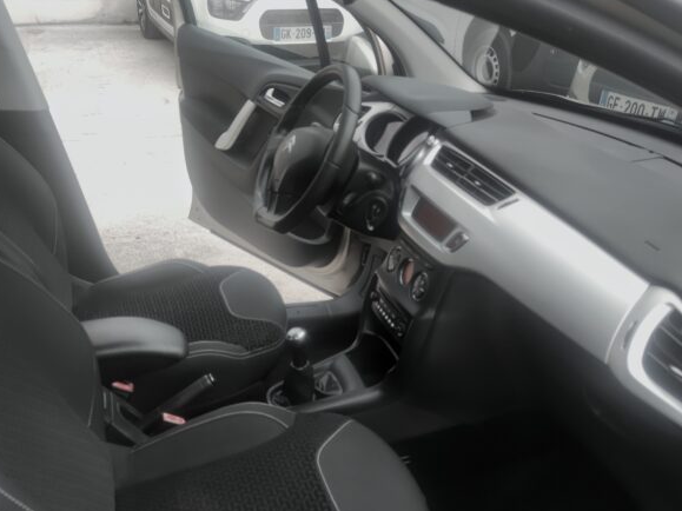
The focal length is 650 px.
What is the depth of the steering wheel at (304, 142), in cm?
138.4
